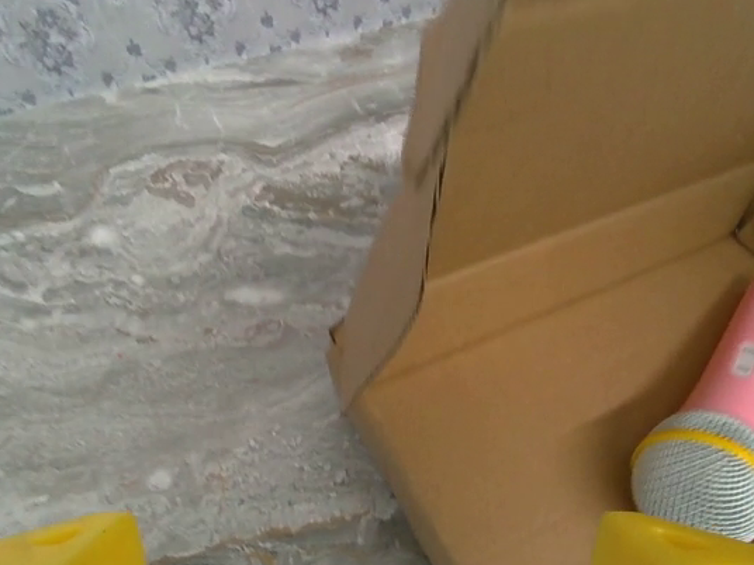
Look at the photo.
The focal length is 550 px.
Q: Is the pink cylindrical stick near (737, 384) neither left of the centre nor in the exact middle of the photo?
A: Yes
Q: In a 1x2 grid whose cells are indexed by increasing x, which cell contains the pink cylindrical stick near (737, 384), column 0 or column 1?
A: Column 1
